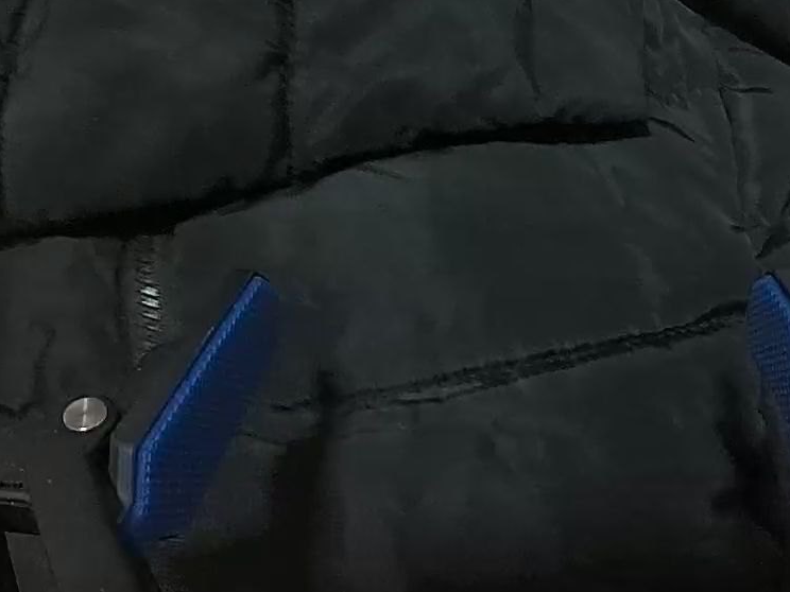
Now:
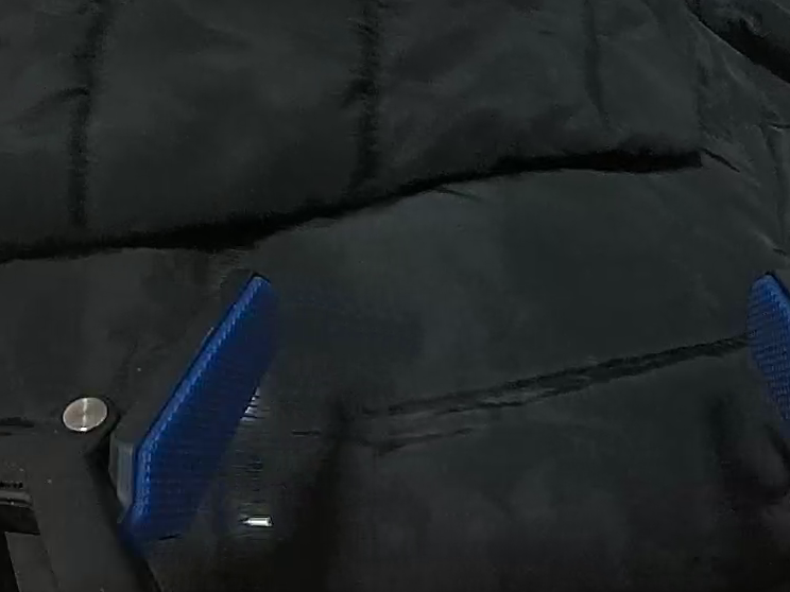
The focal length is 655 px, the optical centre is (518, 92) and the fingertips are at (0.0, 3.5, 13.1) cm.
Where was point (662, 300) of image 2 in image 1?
[607, 283]
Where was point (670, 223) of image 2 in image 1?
[615, 198]
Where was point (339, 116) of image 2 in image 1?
[253, 91]
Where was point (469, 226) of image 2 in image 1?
[393, 206]
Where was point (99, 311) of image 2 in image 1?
[22, 302]
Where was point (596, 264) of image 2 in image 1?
[529, 245]
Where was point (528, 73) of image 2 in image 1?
[450, 38]
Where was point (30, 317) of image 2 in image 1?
out of view
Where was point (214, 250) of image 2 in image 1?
[129, 237]
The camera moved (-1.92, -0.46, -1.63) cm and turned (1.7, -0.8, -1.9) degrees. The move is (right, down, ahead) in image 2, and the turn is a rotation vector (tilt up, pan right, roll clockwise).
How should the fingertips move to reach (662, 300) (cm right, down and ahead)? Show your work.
In image 1: (607, 283)
Lens distortion: too large to triangulate
Estimated depth ≈ 18.3 cm
Right of the camera ≈ 4.2 cm
Down from the camera ≈ 6.1 cm
Offset = (right, down, depth) − fingertips = (4.2, 6.1, 18.3) − (0.0, 3.5, 13.1) = (4.2, 2.6, 5.2) cm
Between the fingers? no
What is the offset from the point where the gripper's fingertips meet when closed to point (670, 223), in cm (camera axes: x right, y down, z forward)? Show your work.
In image 1: (615, 198)
Lens distortion: too large to triangulate
Estimated depth ≈ 20.0 cm
Right of the camera ≈ 4.8 cm
Down from the camera ≈ 4.1 cm
Offset = (right, down, depth) − fingertips = (4.8, 4.1, 20.0) − (0.0, 3.5, 13.1) = (4.8, 0.6, 6.9) cm
Between the fingers? no
